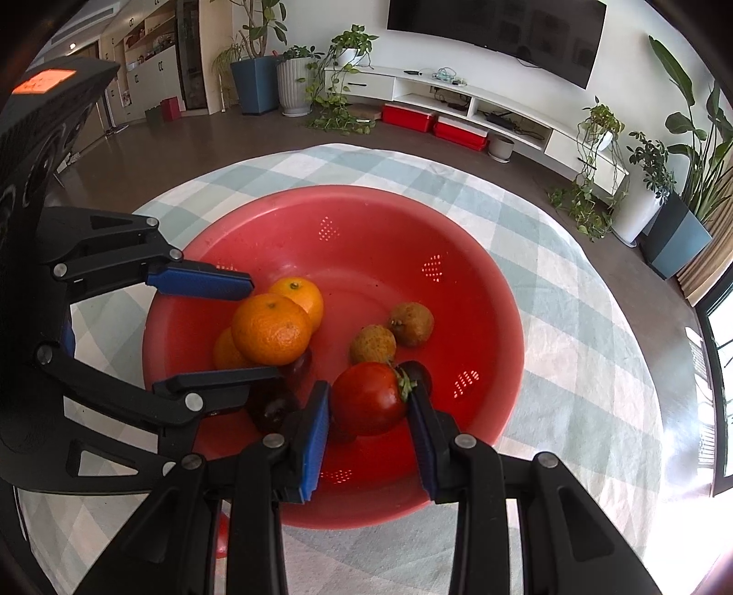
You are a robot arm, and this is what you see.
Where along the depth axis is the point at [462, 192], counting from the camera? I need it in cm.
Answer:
29.8 centimeters
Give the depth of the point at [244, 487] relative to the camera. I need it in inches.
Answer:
2.2 inches
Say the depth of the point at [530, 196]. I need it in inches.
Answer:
49.9 inches
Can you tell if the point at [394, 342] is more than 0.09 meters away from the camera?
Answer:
Yes
